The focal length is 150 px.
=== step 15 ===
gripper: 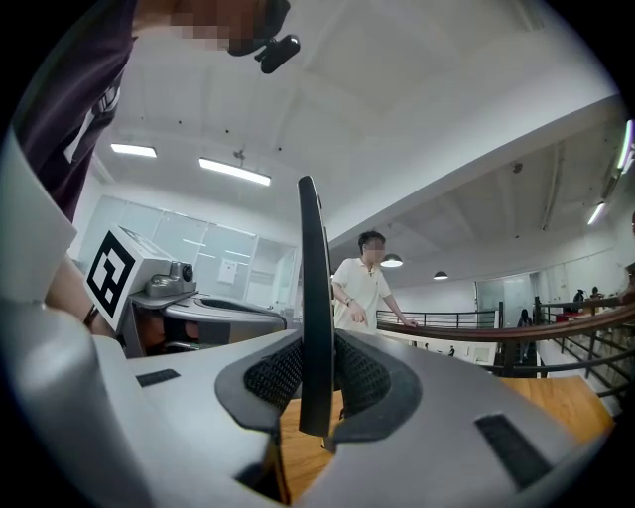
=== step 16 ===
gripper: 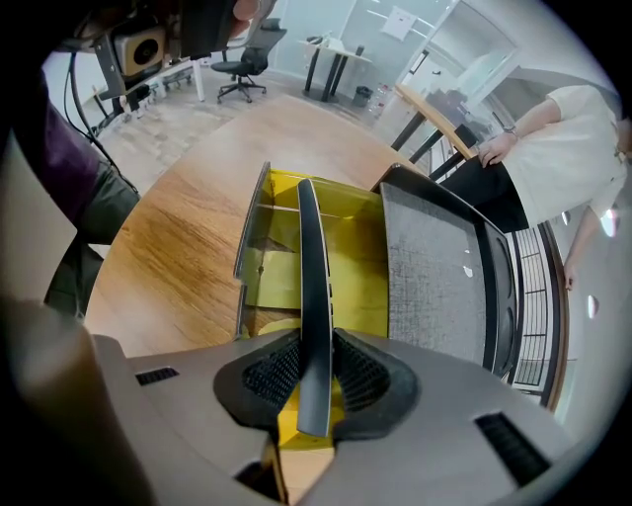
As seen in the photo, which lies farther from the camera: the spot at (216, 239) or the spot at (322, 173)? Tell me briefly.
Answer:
Farther: the spot at (322, 173)
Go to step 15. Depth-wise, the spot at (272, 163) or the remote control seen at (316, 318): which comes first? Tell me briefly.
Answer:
Looks like the remote control seen at (316, 318).
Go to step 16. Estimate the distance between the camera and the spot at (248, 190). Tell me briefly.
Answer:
Roughly 0.13 m.
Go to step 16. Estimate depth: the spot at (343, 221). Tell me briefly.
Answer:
0.15 m from the camera.
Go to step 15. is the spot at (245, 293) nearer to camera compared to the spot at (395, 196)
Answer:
No.
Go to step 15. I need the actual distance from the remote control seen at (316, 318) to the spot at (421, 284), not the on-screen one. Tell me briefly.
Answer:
7.24 m
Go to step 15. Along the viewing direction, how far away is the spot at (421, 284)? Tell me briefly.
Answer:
The spot at (421, 284) sits about 5.73 m away.
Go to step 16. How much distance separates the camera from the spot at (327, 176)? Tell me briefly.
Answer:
0.17 m from the camera.
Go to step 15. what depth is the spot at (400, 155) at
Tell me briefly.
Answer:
About 1.51 m from the camera.
